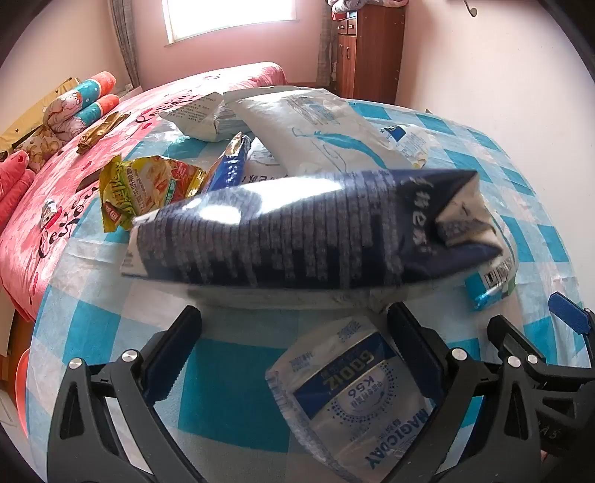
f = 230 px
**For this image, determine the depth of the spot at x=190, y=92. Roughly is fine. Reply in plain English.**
It's 0.79 m away.

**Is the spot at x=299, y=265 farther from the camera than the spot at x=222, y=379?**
No

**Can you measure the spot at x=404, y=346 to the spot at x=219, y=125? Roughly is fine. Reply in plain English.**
Approximately 0.23 m.

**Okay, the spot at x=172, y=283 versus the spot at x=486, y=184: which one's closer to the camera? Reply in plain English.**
The spot at x=172, y=283 is closer to the camera.

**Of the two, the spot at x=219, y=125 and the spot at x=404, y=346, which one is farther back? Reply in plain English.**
My answer is the spot at x=219, y=125.

